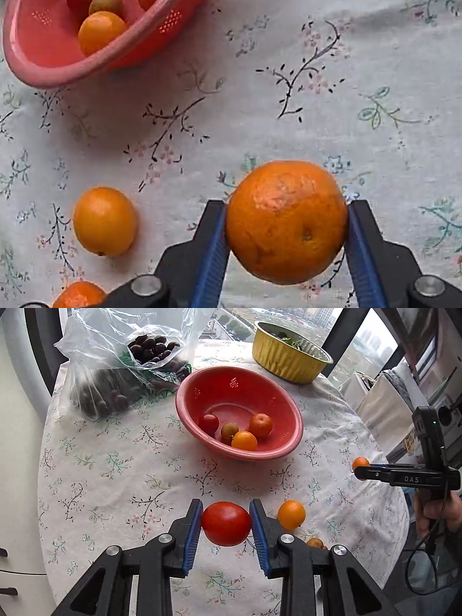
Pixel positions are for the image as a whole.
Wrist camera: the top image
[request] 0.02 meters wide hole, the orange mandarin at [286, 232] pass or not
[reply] No.
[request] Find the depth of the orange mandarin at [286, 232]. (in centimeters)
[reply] 10.5
